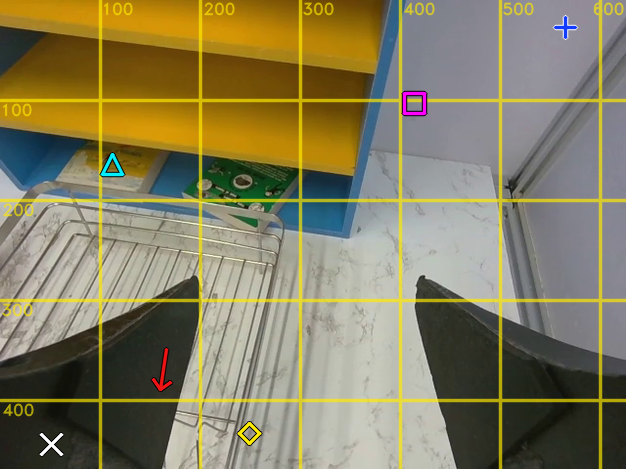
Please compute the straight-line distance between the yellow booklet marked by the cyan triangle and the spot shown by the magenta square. Approximately 468 mm
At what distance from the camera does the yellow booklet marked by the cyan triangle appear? Approximately 570 mm
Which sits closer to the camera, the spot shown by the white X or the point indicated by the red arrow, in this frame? The spot shown by the white X
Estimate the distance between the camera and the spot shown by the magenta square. Approximately 589 mm
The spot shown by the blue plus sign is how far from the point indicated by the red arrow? Approximately 593 mm
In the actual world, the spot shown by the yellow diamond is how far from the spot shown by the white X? Approximately 390 mm
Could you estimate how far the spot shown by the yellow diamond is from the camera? Approximately 411 mm
